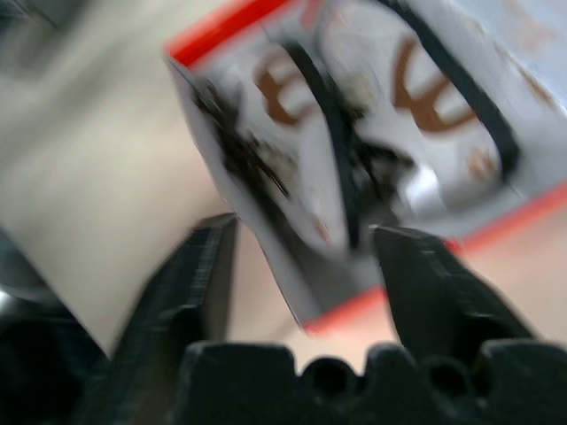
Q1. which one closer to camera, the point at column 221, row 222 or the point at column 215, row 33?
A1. the point at column 221, row 222

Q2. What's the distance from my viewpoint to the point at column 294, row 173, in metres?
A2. 0.210 m

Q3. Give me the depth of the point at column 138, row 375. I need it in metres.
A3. 0.061 m

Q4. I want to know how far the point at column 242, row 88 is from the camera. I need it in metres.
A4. 0.229 m

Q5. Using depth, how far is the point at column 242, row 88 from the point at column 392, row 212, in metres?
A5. 0.124 m

